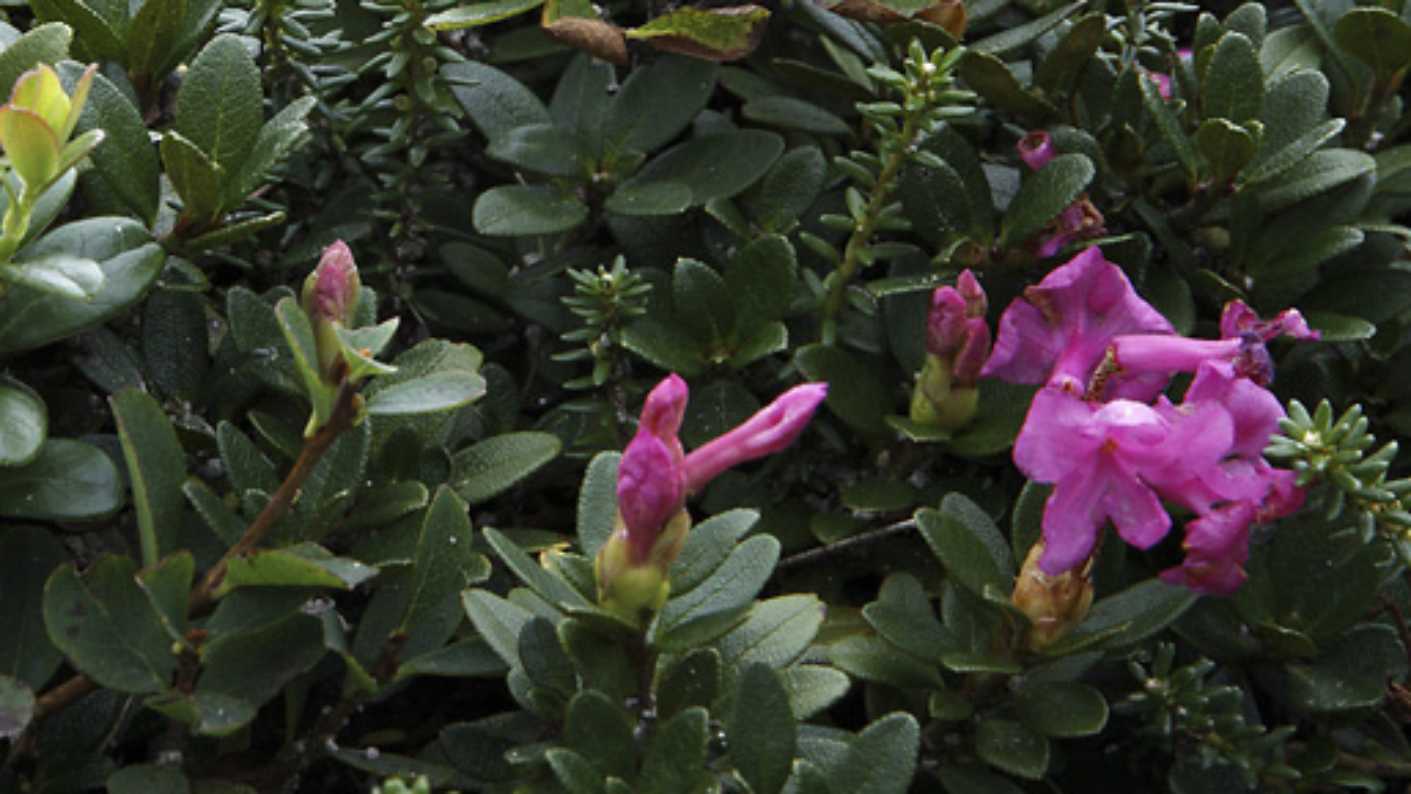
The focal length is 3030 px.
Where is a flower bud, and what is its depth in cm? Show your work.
Location: (951, 355)
Opposite edges: (940, 427), (967, 270)
Apparent size = √((967 - 940)² + (427 - 270)²) = 159 px
Real size ≈ 2.3 cm
Distance = focal length × real size / apparent size = 3030 × 2.3 / 159 = 43.8 cm
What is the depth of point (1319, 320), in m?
0.456
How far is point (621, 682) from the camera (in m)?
0.403
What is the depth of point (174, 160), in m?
0.423
